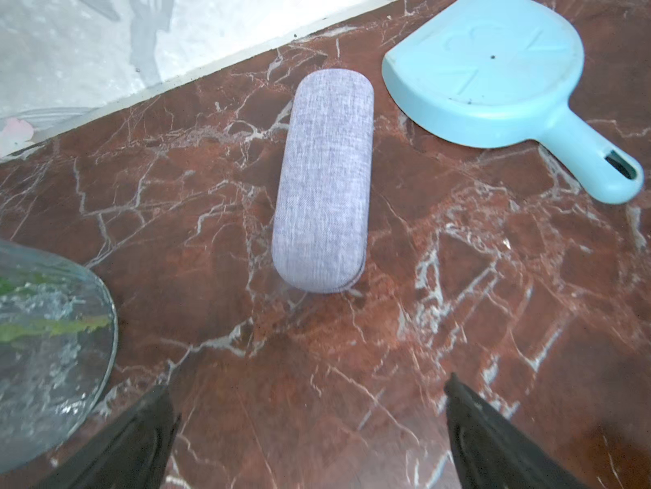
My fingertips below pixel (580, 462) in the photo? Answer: no
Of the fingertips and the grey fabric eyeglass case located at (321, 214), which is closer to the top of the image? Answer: the grey fabric eyeglass case located at (321, 214)
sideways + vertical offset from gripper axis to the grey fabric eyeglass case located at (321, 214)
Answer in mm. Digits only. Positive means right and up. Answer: [9, 25]
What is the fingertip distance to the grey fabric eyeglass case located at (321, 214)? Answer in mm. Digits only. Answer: 103
